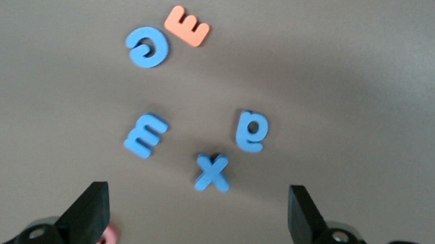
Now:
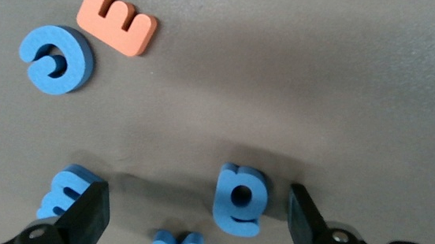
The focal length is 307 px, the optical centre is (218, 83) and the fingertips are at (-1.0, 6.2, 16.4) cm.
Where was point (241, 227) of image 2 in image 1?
[252, 146]
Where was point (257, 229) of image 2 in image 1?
[261, 147]
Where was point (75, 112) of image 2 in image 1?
[155, 79]
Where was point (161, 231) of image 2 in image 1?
[202, 152]
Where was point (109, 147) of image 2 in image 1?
[173, 101]
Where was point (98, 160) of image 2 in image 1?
[165, 109]
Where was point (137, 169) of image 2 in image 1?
[189, 114]
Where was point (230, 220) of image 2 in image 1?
[246, 142]
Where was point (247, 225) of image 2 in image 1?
[255, 145]
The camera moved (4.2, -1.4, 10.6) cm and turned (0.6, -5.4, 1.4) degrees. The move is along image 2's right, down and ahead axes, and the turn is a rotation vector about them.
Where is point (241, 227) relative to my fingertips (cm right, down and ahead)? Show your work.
In image 1: (252, 146)
Lens distortion: small
Corrected for the turn = (252, 146) rotated by (-0.6, 5.4, -1.4) degrees = (283, 149)
Shift in y = 149 − 227 = -78 px
Pixels from centre = 149 − 83 = 66 px
Depth = (focal length × move down − pixels from centre × move ahead) ÷ shift = (307 × (-1.4) − 66 × 10.6) ÷ (-78) = (-429.8 − 699.6) ÷ (-78) = -1129.4 ÷ (-78) = 14.5 cm
Right of the camera = (x − centre x) × depth ÷ focal length = (241 − 218) × 14.5 ÷ 307 = 1.1 cm
Down from the camera = (y − centre y) × depth ÷ focal length = (227 − 83) × 14.5 ÷ 307 = 6.8 cm
From the fingertips = (right, down, depth) − fingertips = (1.1, 6.8, 14.5) − (-1.0, 6.2, 16.4) = (2.1, 0.6, -1.9) cm
Would closing now pinch that exact spot? maybe
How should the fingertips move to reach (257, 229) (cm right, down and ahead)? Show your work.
In image 1: (261, 147)
Lens distortion: small
Corrected for the turn = (261, 147) rotated by (-0.6, 5.4, -1.4) degrees = (293, 150)
Shift in y = 150 − 229 = -79 px
Pixels from centre = 150 − 83 = 67 px
Depth = (focal length × move down − pixels from centre × move ahead) ÷ shift = (307 × (-1.4) − 67 × 10.6) ÷ (-79) = (-429.8 − 710.2) ÷ (-79) = -1140 ÷ (-79) = 14.4 cm
Right of the camera = (x − centre x) × depth ÷ focal length = (257 − 218) × 14.4 ÷ 307 = 1.8 cm
Down from the camera = (y − centre y) × depth ÷ focal length = (229 − 83) × 14.4 ÷ 307 = 6.8 cm
From the fingertips = (right, down, depth) − fingertips = (1.8, 6.8, 14.4) − (-1.0, 6.2, 16.4) = (2.8, 0.6, -2.0) cm
Would closing now pinch that exact spot? maybe
